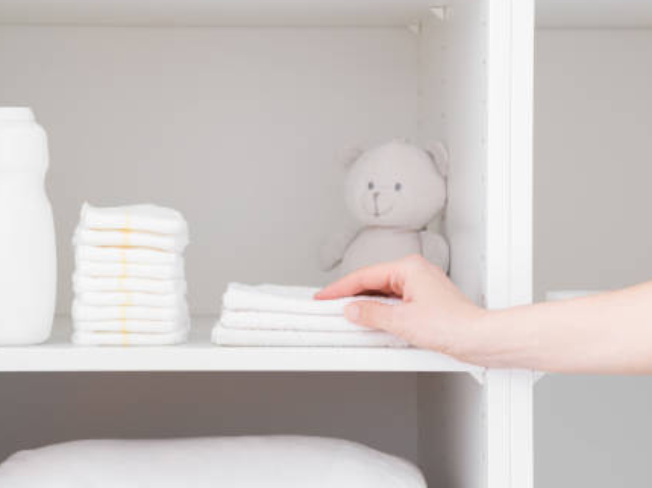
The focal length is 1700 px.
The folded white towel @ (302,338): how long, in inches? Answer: 7.1 in
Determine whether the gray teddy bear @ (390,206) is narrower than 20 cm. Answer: yes
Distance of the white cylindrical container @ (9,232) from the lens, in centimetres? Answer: 156.9 cm
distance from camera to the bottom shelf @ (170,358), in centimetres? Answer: 153.9 cm
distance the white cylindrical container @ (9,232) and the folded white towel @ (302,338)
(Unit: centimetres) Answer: 28.7 cm
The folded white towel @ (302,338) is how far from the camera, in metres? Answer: 1.553 m
